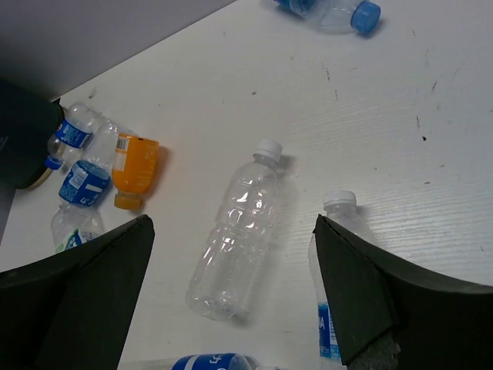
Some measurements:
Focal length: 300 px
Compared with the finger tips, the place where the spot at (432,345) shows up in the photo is lower.
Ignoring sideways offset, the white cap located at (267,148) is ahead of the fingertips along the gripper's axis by 18.3 centimeters.
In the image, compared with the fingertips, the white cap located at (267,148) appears higher.
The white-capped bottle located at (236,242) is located 19.8 centimeters from the end effector's fingertips.
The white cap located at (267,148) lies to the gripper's right.
